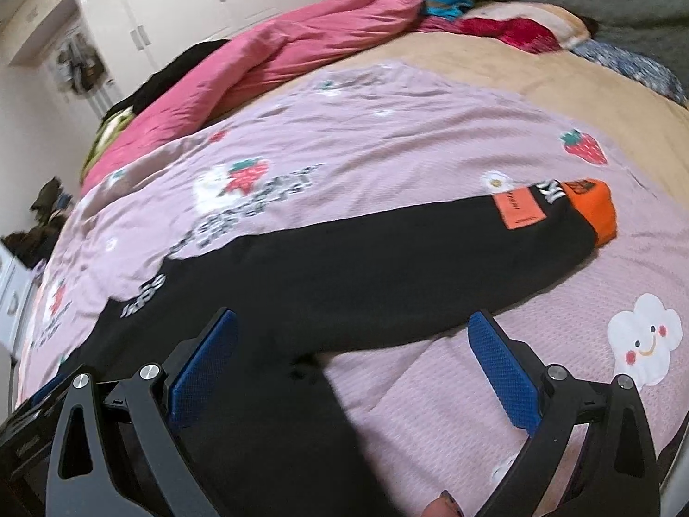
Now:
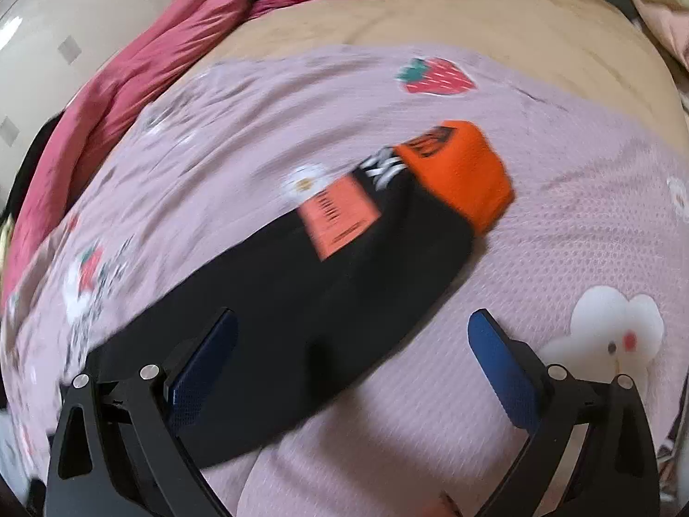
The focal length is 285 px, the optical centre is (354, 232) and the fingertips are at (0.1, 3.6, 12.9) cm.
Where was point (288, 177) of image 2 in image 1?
[484, 174]
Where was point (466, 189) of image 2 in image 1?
[595, 219]
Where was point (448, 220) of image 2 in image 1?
[585, 231]
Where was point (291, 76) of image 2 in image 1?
[487, 105]
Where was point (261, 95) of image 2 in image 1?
[466, 109]
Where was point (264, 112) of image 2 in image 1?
[465, 122]
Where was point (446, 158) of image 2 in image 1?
[588, 199]
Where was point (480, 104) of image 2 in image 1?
[608, 175]
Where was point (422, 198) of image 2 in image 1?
[572, 215]
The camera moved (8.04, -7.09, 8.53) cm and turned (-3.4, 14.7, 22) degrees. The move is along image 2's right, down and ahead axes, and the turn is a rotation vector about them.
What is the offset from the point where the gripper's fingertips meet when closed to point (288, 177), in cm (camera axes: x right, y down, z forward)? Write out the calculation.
In image 1: (484, 174)
Lens distortion: too large to triangulate
Estimated depth ≈ 20.3 cm
Right of the camera ≈ -4.9 cm
Down from the camera ≈ -4.1 cm
From the fingertips = (right, down, depth) − fingertips = (-4.9, -4.1, 20.3) − (0.1, 3.6, 12.9) = (-5.0, -7.7, 7.4) cm
Between the fingers? no
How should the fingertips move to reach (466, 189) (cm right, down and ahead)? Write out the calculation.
In image 1: (595, 219)
Lens distortion: too large to triangulate
Estimated depth ≈ 14.2 cm
Right of the camera ≈ 6.0 cm
Down from the camera ≈ -2.3 cm
From the fingertips = (right, down, depth) − fingertips = (6.0, -2.3, 14.2) − (0.1, 3.6, 12.9) = (5.9, -5.9, 1.3) cm
Between the fingers? no
